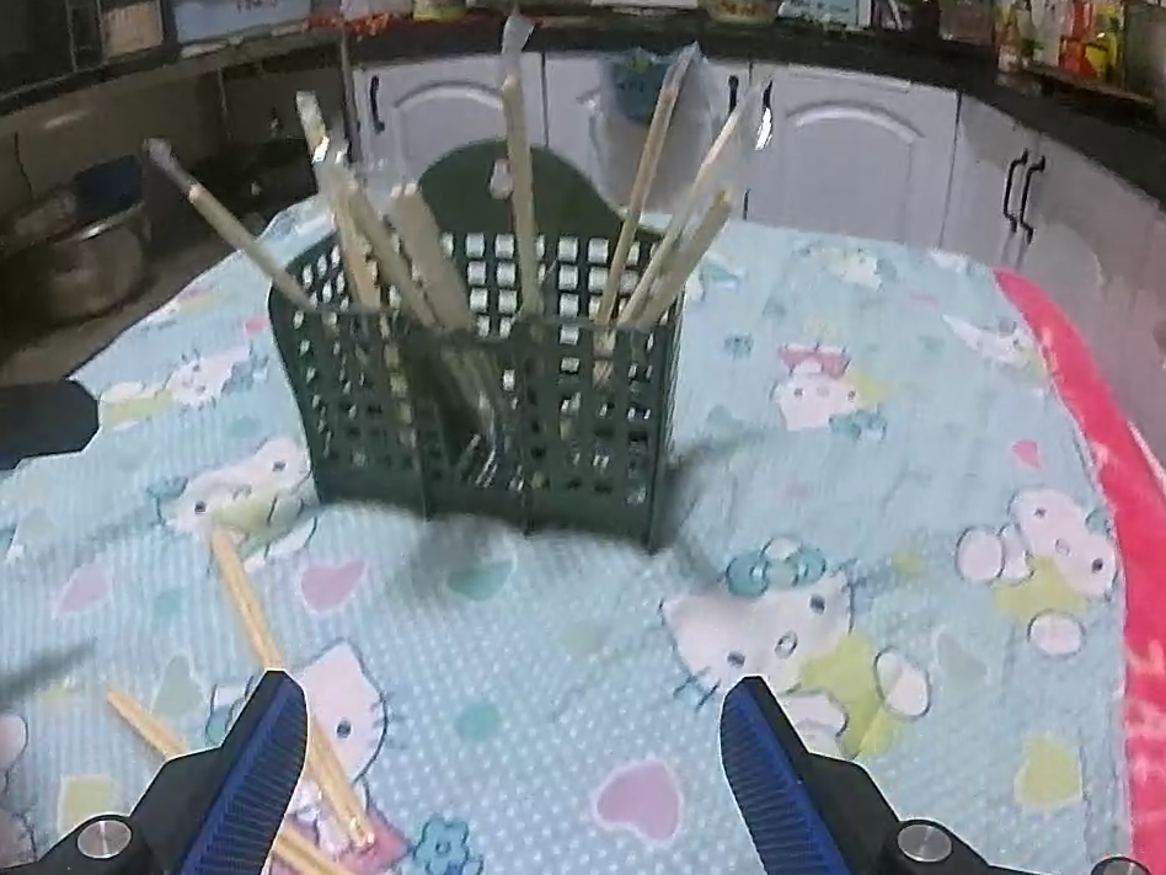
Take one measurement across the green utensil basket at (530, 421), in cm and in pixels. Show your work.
Actual size ~ 17.6 cm
Opposite edges: (452, 512), (503, 144)
Size in pixels = sqrt((503 - 452)**2 + (512 - 144)**2) = 372 px
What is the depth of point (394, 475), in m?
0.362
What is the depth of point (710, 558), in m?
0.326
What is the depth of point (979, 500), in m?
0.341
